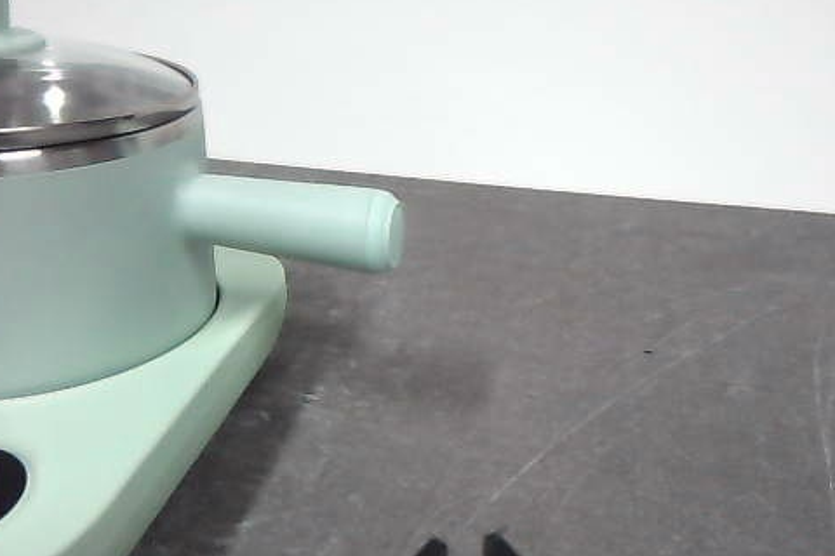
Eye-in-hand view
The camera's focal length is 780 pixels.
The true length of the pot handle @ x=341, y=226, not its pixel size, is 8.3 cm.
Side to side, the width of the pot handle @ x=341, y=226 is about 2.8 cm.
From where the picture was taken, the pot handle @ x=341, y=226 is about 28.8 cm away.
